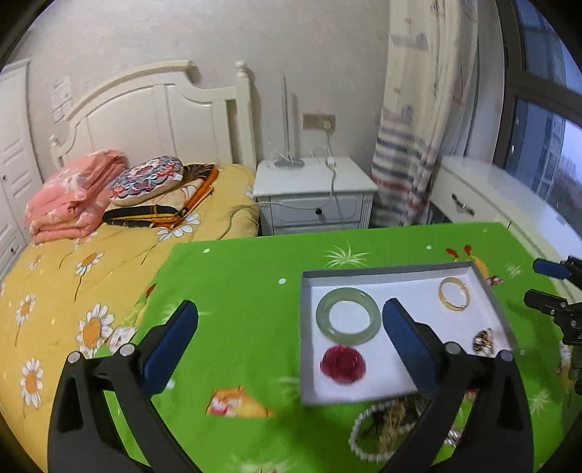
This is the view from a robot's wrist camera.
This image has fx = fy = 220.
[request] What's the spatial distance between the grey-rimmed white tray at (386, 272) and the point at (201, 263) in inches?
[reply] 11.4 inches
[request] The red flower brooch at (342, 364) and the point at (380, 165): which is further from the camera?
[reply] the point at (380, 165)
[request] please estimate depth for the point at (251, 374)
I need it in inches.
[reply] 8.3 inches
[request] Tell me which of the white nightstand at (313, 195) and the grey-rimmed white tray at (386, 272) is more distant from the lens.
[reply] the white nightstand
